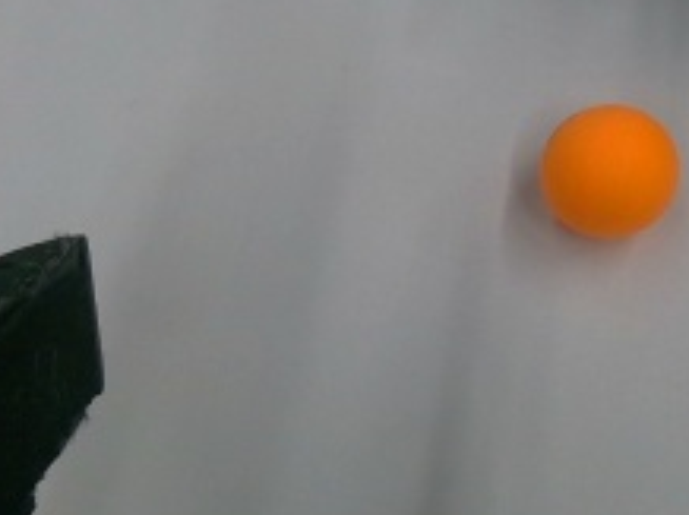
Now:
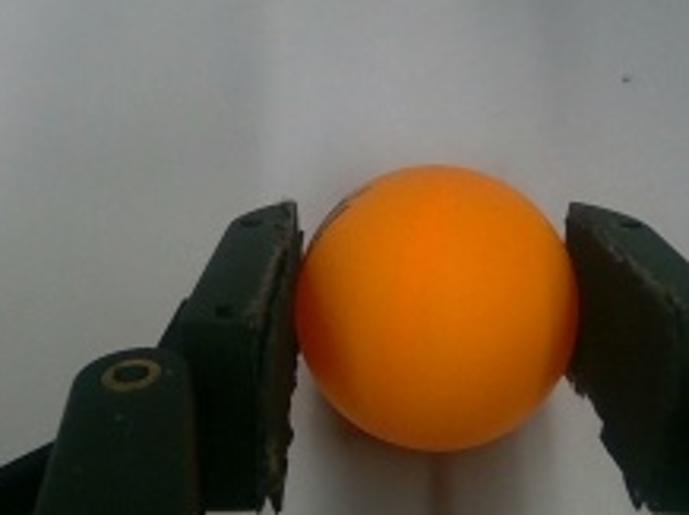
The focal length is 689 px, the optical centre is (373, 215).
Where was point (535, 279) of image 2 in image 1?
[651, 151]
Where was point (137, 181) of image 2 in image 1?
[442, 107]
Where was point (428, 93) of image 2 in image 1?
[609, 84]
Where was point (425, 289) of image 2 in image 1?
[599, 142]
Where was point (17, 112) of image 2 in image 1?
[382, 64]
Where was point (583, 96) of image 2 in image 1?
out of view
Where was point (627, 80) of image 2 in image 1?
out of view
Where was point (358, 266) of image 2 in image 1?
[570, 131]
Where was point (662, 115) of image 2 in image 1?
out of view
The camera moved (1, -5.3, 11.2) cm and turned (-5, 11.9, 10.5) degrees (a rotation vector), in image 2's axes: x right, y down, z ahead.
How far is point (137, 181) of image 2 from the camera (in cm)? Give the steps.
Same point in image 1: (442, 107)
Lens distortion: small
Without the rotation = (442, 107) rotated by (5, -11.9, -10.5) degrees = (272, 46)
Shift in x = 272 - 137 = 135 px
Pixels from centre = 272 - 373 = -101 px
Depth = (focal length * move right - pixels from centre * move ahead) / shift = (689 * 1 - (-101) * 11.2) / 135 = (689 - (-1131.2)) / 135 = 1820.2 / 135 = 13.5 cm
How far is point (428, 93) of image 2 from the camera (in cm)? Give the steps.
Same point in image 1: (609, 84)
Lens distortion: small
Without the rotation = (609, 84) rotated by (5, -11.9, -10.5) degrees = (430, 0)
Shift in y = 0 - 93 = -93 px
Pixels from centre = 0 - 215 = -215 px
Depth = (focal length * move down - pixels from centre * move ahead) / shift = (689 * (-5.3) - (-215) * 11.2) / (-93) = (-3651.7 - (-2408)) / (-93) = -1243.7 / (-93) = 13.4 cm
